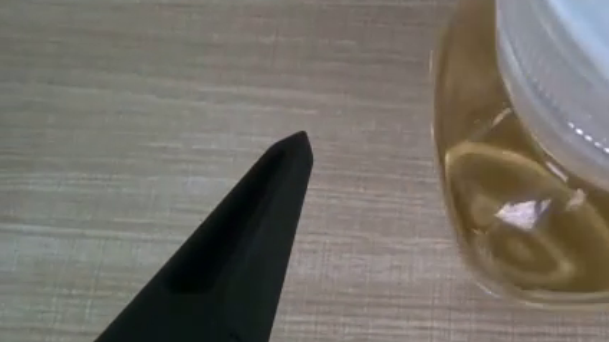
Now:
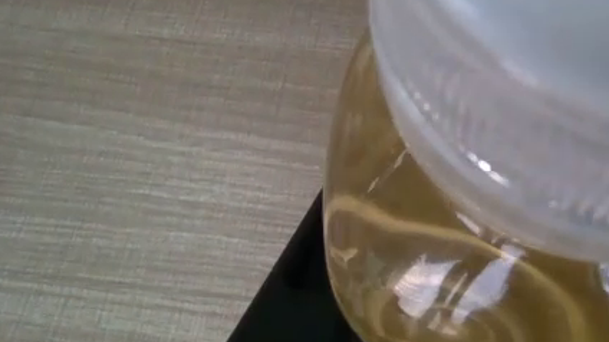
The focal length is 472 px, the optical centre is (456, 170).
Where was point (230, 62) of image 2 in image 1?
[226, 21]
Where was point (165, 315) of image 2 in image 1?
hidden
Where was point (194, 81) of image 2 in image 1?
[195, 41]
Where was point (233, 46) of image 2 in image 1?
[227, 6]
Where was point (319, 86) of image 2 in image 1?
[309, 37]
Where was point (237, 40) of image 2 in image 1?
[230, 0]
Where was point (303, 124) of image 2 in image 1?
[297, 72]
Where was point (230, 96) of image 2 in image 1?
[229, 53]
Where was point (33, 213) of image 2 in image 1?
[69, 169]
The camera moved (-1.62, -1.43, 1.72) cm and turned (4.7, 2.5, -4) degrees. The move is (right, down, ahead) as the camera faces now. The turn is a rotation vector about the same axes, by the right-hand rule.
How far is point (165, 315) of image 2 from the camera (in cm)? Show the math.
Same point in image 1: hidden, so can't triangulate
Estimated depth ≈ 18.9 cm
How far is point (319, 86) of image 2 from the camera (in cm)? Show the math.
Same point in image 1: (309, 37)
Lens distortion: small
With the camera's turn undone = (309, 37) rotated by (-4.7, -2.5, 4) degrees = (298, 66)
Disparity in x = 298 - 319 = -21 px
Pixels from centre = 298 - 456 = -158 px
Depth = (focal length · move right - pixels from centre · move ahead) / disparity = (472 · (-1.62) - (-158) · 1.72) / (-21) = (-764.64 - (-271.76)) / (-21) = -492.88 / (-21) = 23.5 cm
